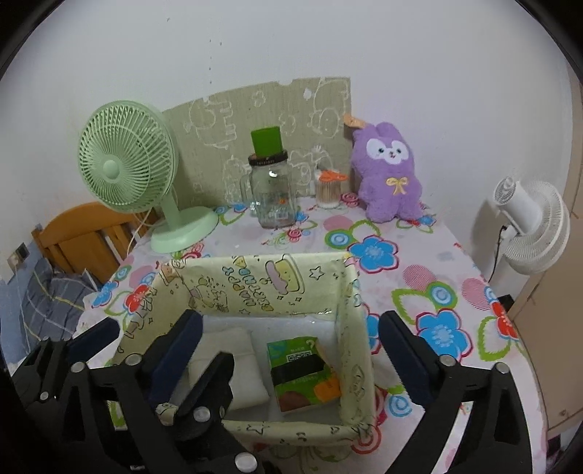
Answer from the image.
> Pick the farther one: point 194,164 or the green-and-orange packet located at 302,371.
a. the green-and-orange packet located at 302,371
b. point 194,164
b
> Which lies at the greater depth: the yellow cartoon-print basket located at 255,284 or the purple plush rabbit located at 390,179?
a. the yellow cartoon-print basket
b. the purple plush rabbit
b
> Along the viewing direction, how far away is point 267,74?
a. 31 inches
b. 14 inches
b
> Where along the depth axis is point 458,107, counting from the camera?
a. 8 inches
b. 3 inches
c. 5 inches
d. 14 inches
d
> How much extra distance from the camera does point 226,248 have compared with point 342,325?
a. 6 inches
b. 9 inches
b
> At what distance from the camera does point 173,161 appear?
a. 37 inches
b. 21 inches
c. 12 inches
c
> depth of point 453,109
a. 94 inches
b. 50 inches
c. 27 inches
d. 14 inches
d
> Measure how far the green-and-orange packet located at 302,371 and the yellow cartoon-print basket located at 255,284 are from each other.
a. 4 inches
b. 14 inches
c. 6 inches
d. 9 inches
a
